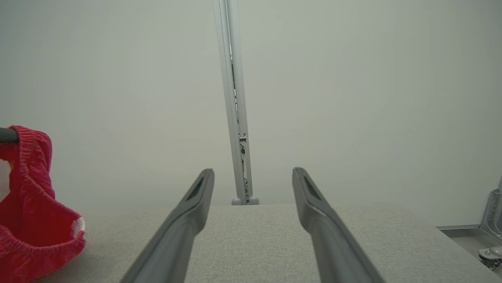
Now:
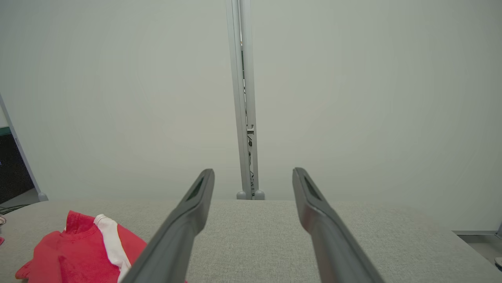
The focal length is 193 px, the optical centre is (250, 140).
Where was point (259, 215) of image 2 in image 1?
[254, 218]
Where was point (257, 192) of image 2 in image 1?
[251, 197]
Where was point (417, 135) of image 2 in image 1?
[399, 137]
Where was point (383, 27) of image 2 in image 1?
[362, 39]
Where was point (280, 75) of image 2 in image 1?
[269, 85]
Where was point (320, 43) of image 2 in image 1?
[305, 54]
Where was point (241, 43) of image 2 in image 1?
[231, 56]
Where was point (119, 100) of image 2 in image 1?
[113, 112]
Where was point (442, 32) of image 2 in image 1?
[416, 42]
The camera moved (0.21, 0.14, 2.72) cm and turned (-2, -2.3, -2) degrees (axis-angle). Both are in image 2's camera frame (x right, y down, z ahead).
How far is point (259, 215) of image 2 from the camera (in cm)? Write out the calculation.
In image 1: (254, 218)
Lens distortion: small
Without the rotation = (254, 218) rotated by (2, 2.3, 2) degrees = (259, 211)
Disparity in y = 211 − 215 = -4 px, too small to triangulate
Depth ≈ 40.2 cm
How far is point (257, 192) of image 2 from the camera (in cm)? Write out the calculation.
In image 1: (251, 197)
Lens distortion: small
Without the rotation = (251, 197) rotated by (2, 2.3, 2) degrees = (257, 190)
Disparity in y = 190 − 192 = -2 px, too small to triangulate
Depth ≈ 75.7 cm
